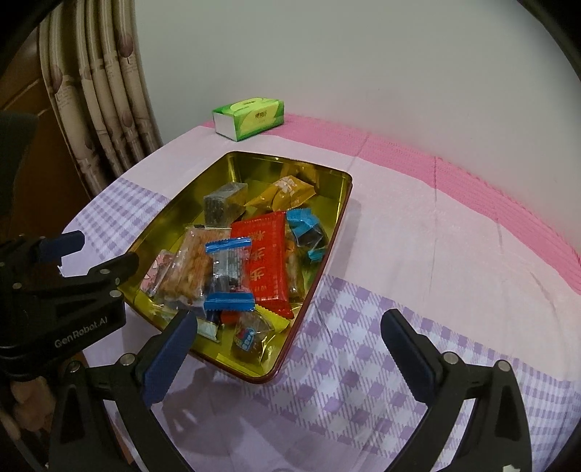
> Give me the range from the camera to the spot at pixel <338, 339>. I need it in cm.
Estimated at 17.6 cm.
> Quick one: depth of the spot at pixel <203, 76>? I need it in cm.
The spot at pixel <203, 76> sits about 58.7 cm away.
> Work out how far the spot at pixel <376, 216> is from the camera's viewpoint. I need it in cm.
27.6 cm from the camera.
